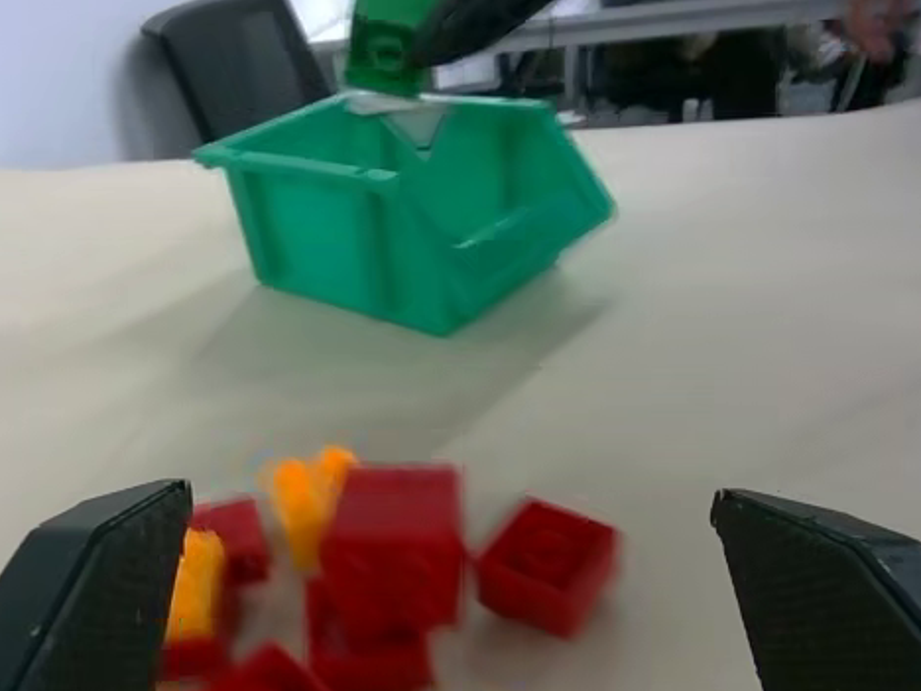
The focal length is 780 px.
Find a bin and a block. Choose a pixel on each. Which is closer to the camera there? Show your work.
Bin: pixel (400, 225), depth ≈ 36.1 cm
Block: pixel (394, 28), depth ≈ 29.2 cm
Comparison: 29.2 < 36.1
Answer: block
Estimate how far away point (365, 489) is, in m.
0.217
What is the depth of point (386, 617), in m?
0.210
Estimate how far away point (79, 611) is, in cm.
6.8
